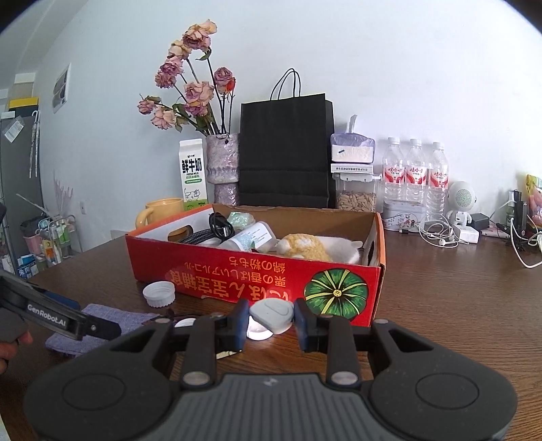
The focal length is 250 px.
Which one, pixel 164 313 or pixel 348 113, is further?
pixel 348 113

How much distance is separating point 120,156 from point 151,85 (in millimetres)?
399

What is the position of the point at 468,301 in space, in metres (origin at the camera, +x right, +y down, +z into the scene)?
(0.253, 0.073, 0.245)

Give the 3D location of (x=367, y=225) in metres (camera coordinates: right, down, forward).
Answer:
(0.162, -0.033, 0.403)

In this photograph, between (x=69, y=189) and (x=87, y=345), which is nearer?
(x=87, y=345)

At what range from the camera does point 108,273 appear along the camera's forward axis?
0.363 m

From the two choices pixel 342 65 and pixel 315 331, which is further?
pixel 342 65

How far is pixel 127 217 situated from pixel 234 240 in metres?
1.104

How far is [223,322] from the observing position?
97mm

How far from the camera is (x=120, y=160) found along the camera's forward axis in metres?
1.051

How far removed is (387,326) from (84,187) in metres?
1.779

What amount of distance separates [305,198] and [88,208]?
144.6cm

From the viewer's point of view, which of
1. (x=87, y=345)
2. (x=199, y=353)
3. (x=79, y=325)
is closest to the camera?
(x=199, y=353)

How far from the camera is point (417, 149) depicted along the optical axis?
552 millimetres

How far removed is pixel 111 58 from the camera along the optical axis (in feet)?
2.939

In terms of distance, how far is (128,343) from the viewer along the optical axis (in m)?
0.070

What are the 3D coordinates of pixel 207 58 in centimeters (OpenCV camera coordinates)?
(-15.2, -44.0, 46.2)

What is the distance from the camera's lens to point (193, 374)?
0.057m

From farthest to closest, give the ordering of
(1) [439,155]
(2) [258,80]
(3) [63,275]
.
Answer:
(2) [258,80], (1) [439,155], (3) [63,275]

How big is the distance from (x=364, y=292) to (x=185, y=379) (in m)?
0.186

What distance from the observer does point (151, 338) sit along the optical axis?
72 mm

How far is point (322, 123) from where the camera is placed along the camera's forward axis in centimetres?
54.8

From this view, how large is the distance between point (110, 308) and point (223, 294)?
0.148 m
